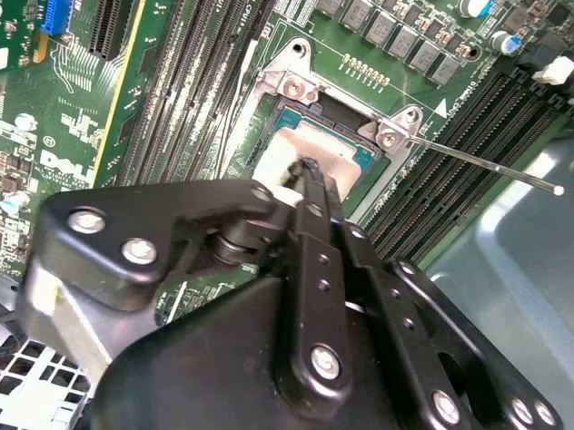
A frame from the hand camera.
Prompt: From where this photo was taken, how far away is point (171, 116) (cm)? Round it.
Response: Roughly 15 cm

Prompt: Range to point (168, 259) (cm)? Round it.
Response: Roughly 7 cm

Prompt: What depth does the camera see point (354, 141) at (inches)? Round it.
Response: Roughly 6 in

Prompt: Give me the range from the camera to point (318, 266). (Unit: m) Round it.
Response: Roughly 0.09 m

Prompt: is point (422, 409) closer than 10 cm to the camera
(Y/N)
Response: Y

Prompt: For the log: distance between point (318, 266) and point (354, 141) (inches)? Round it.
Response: Roughly 3 in

